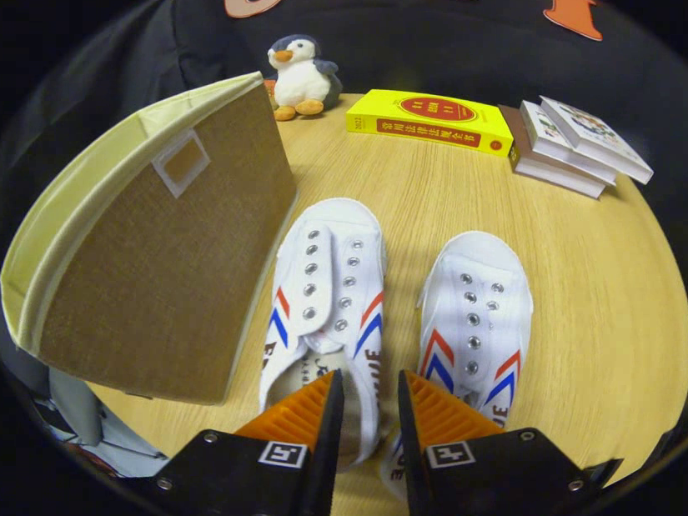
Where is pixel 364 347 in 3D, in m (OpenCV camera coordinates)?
(0.011, 0.058, 0.148)

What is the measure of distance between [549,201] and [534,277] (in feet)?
0.509

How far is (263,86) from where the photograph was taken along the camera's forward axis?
19.3 centimetres

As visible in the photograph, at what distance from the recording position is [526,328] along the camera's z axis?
0.145m

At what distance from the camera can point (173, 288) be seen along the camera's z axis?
0.445ft

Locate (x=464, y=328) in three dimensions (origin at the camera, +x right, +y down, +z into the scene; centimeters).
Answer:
(7.0, 4.7, 14.5)

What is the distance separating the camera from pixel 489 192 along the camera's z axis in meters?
0.296

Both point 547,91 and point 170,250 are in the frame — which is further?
point 547,91

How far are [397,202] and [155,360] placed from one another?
27.8cm

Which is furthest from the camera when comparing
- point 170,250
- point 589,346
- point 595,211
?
point 595,211

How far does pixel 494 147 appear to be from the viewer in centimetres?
34.0

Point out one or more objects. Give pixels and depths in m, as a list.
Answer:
- wooden table [580,288]: 0.199 m
- yellow book [429,121]: 0.345 m
- storage box [163,271]: 0.127 m
- plush penguin [300,75]: 0.401 m

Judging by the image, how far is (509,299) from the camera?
15.6 cm

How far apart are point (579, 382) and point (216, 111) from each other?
0.368 m

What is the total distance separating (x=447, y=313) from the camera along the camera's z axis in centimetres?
15.2

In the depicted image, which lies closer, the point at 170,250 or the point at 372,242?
the point at 170,250

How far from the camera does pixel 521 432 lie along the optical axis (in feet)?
0.190

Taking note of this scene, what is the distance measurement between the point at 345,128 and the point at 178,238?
376mm
